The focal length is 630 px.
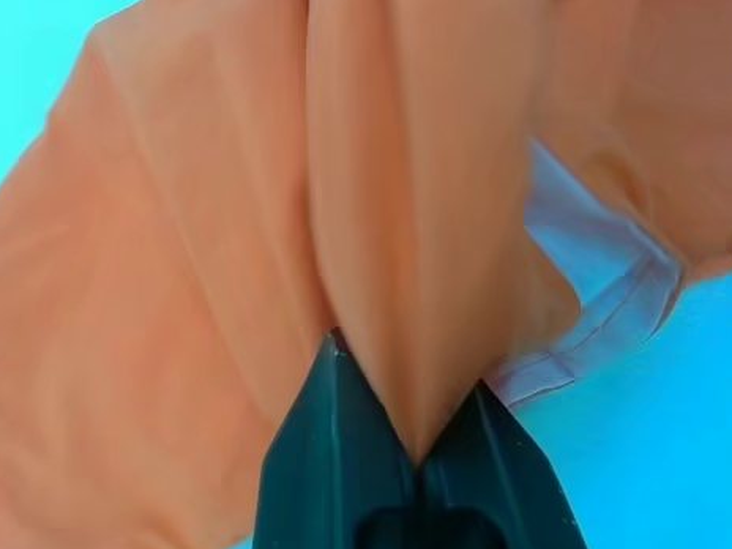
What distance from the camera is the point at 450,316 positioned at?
7.2 centimetres

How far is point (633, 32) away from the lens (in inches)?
5.57

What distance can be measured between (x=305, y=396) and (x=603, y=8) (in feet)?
0.37

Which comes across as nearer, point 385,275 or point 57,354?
point 385,275

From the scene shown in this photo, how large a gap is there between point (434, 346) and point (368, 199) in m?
0.02

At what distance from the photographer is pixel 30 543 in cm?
16.0

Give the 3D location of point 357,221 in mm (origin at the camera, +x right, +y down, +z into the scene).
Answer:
(-1, -6, 74)

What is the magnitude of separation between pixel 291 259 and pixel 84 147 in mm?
81

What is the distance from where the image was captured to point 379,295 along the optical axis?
7.3cm

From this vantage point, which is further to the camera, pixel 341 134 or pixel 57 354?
pixel 57 354

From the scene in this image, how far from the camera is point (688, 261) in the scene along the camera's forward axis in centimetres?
13.2

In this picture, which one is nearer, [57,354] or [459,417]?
[459,417]

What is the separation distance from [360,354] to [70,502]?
0.12m

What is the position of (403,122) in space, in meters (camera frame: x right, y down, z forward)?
(0.004, -0.017, 0.073)

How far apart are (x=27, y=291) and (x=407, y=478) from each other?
0.14 m

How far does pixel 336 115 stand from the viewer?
0.251 ft

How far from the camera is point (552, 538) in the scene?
0.203ft

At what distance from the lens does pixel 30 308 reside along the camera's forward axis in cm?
16.2

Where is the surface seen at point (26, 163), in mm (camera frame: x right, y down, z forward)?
(-92, -30, 164)

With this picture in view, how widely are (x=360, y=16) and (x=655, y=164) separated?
87 millimetres

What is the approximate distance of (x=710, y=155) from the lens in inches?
5.56
